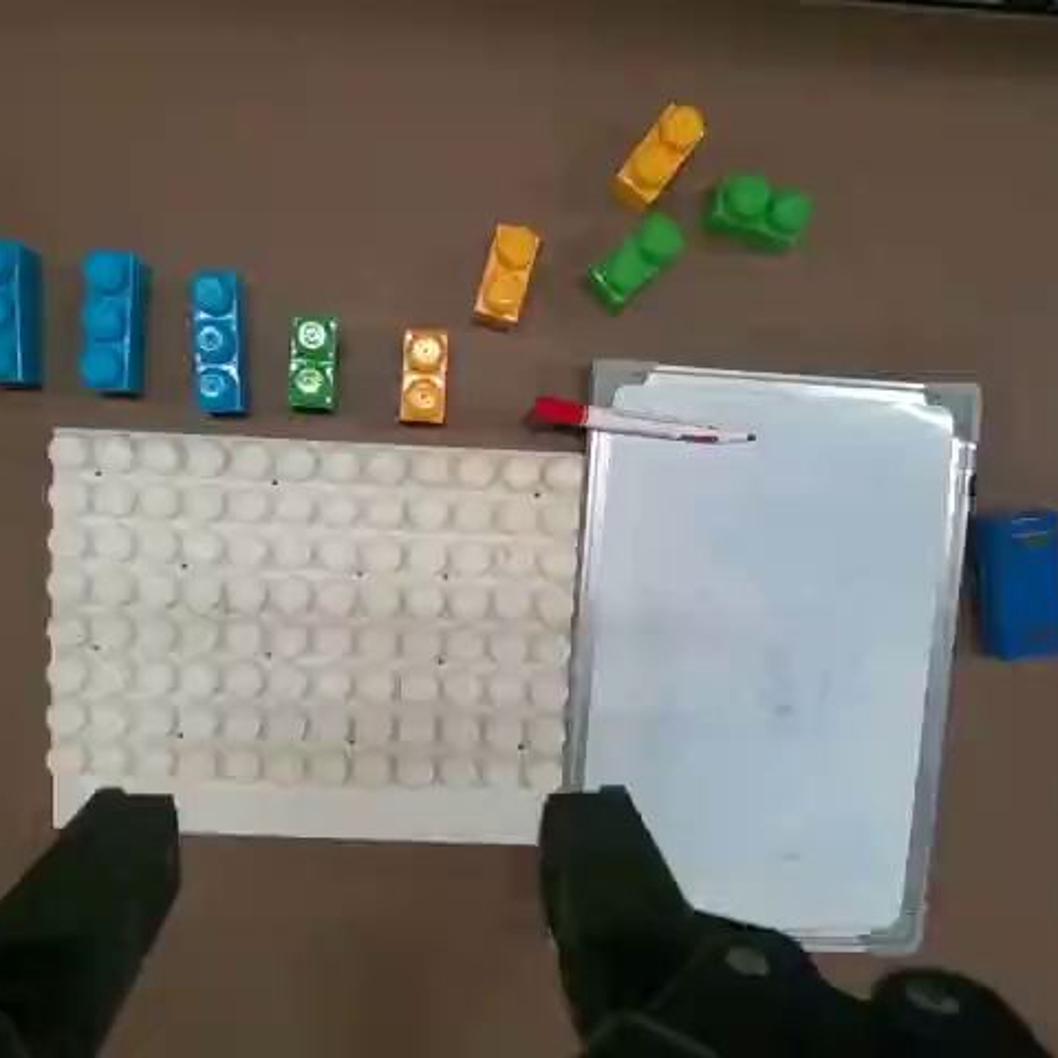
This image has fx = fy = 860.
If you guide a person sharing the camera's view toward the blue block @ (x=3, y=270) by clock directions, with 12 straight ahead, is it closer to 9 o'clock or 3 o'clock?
9 o'clock

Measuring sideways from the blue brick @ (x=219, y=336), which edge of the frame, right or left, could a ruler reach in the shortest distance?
left

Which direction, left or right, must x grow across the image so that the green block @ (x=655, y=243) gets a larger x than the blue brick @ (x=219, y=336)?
right

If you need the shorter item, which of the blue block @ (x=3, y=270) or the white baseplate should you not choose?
the white baseplate

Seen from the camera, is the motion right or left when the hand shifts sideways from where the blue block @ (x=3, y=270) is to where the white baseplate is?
right

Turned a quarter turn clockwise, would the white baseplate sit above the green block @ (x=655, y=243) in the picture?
yes

